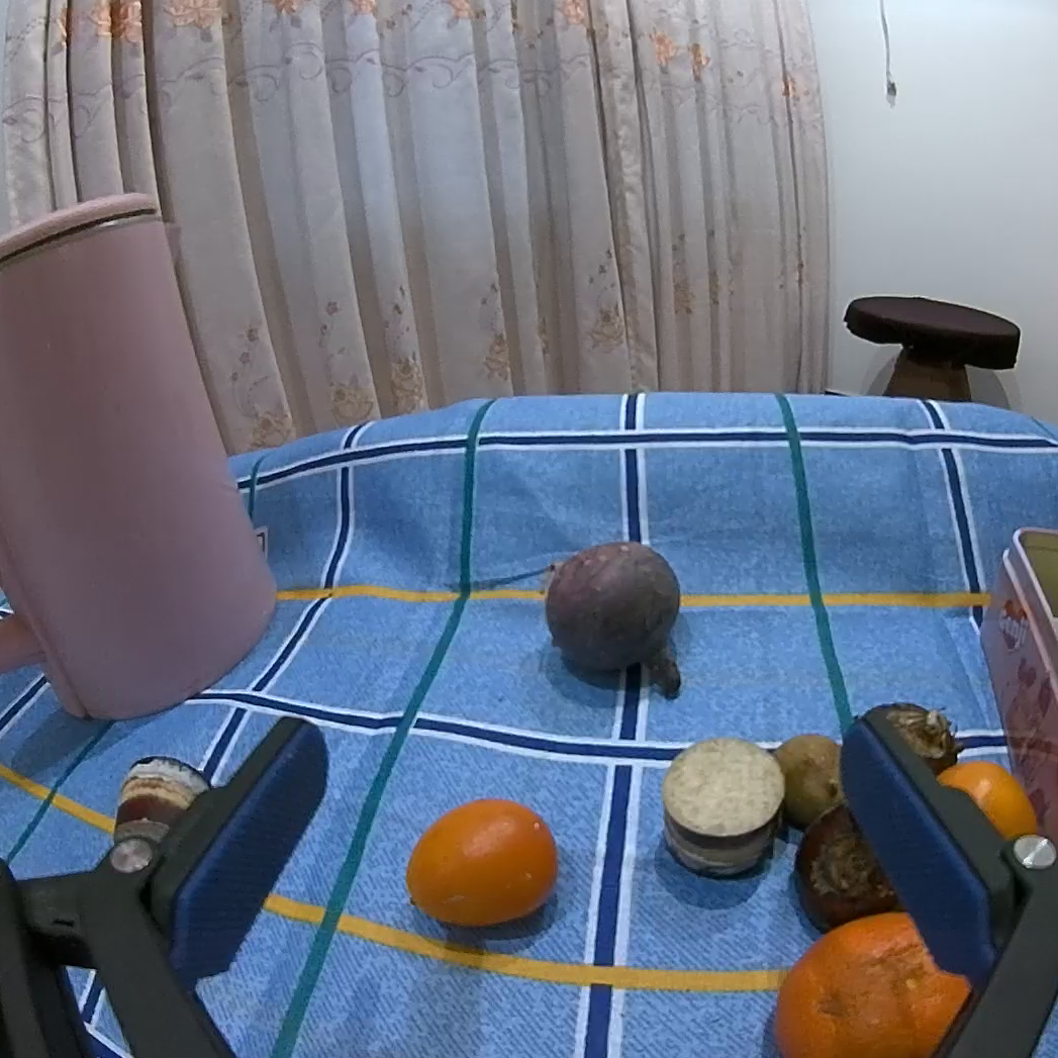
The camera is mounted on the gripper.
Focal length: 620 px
1. Trimming the picture strip by strip from its bottom, does the small orange fruit @ x=481, y=863 survive longer than the purple passion fruit @ x=612, y=605?
No
2. Moving your eyes upward from the bottom of the picture, which do you hit first: the purple passion fruit @ x=612, y=605 or the small orange fruit @ x=481, y=863?
The small orange fruit
3. Suppose a lens blur is added that grows stronger with distance from the camera. Which of the small orange fruit @ x=481, y=863 or the purple passion fruit @ x=612, y=605 would be less blurred?
The small orange fruit
4. Which edge of the image, left or right, should be trimmed inward to remove the pink jug @ x=85, y=471 while keeping the purple passion fruit @ x=612, y=605?
Left
5. In the OpenGL convention, where the camera looks down the negative z axis, which object has a z value nearer to zero, the purple passion fruit @ x=612, y=605 or the small orange fruit @ x=481, y=863?
The small orange fruit
6. Would choosing the purple passion fruit @ x=612, y=605 be an error if the request was for whichever of the purple passion fruit @ x=612, y=605 and the pink jug @ x=85, y=471 is further left in the image?
Yes
